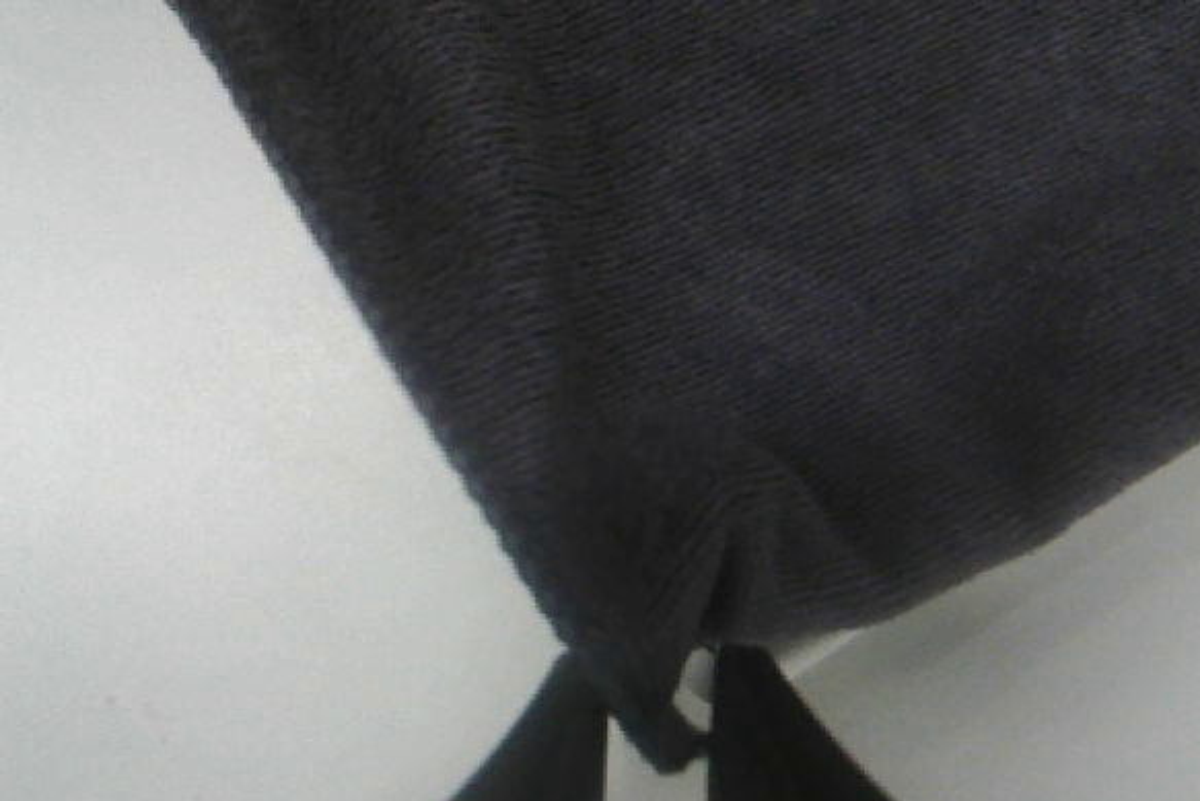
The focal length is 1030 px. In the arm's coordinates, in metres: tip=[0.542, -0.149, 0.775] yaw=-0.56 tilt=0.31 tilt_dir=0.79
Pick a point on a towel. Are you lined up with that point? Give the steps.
Towel: at (826, 307)
Going straight down, the gripper lands at: (660, 726)
Offset right in the picture: about 0.022 m
Offset up in the picture: about 0.050 m
Picture right, in the arm's axes = (cos(yaw), sin(yaw)) = (cos(-0.56), sin(-0.56)) = (0.847, -0.531)
Picture up, in the arm's axes = (-sin(yaw), cos(yaw)) = (0.531, 0.847)
Move = offset right * picture right + offset up * picture up = 0.022 * (0.847, -0.531) + 0.050 * (0.531, 0.847) = (0.045, 0.031) m
New position = tip + move = (0.542, -0.149) + (0.045, 0.031) = (0.587, -0.118) m
Distance to move = sqrt(0.045^2 + 0.031^2) = 0.055 m
Lined up (within 0.02 m)? 0.055 >= 0.02, so no
